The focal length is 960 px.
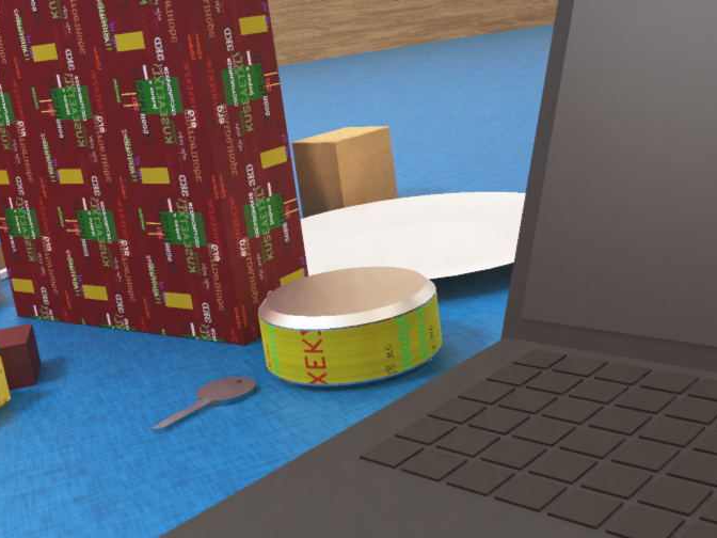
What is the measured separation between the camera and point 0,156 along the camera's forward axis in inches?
22.74

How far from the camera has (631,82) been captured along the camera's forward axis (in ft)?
1.345

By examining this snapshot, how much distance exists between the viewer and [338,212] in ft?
2.406

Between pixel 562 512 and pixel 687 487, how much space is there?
0.128ft

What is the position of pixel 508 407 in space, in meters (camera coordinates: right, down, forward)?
(0.056, 0.052, 0.358)

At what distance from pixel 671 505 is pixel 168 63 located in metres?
0.320

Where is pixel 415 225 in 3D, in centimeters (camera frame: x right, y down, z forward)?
(4.2, -3.2, 70.2)

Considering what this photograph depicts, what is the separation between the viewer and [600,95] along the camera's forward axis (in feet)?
1.374

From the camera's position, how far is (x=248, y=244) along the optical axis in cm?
50.1

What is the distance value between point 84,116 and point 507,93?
3.601 ft

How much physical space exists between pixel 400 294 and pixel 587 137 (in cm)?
10.8

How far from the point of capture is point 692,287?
377 mm

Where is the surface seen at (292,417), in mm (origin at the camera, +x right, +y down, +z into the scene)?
(-28, 63, 406)

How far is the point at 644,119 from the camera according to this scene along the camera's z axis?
0.403 m

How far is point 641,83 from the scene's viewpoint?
0.406 meters

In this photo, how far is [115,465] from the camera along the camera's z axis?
383mm
